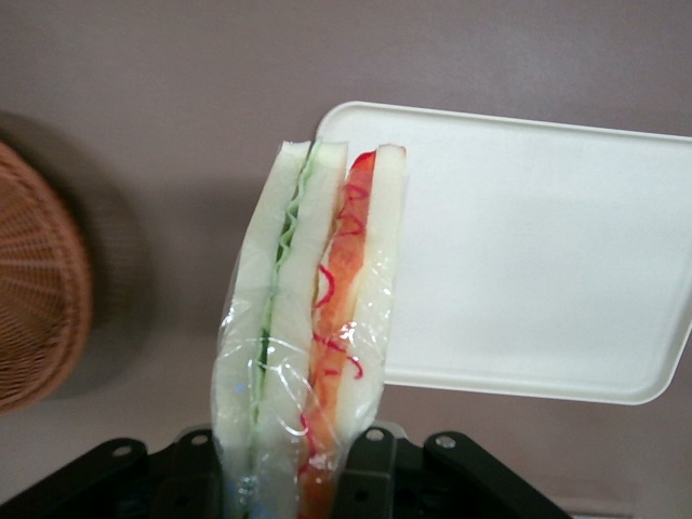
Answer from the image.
Compare the point at (264, 97) with the point at (404, 337): which one is closer to the camera?
[1] the point at (264, 97)
[2] the point at (404, 337)

1

Is it the point at (446, 233) or the point at (372, 169) that's farther from the camera?
[1] the point at (446, 233)
[2] the point at (372, 169)

1

What's the straight distance from the point at (500, 376) over to the point at (127, 256)?
[1] 11 centimeters
[2] 39 centimeters
[3] 21 centimeters

2

What distance is the point at (500, 376) from the camera at?
[1] 108 centimeters
[2] 43 centimeters
[3] 68 centimeters

2

